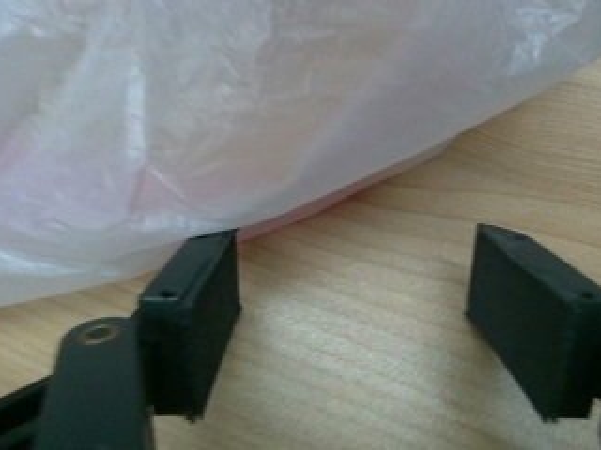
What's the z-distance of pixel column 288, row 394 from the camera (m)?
0.102 metres
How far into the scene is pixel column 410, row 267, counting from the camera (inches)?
4.6 inches
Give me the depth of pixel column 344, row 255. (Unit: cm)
11.8 centimetres
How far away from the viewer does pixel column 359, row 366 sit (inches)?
4.1 inches
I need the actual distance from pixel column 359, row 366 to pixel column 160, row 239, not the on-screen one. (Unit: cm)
5.8 centimetres
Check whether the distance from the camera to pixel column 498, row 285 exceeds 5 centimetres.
Yep
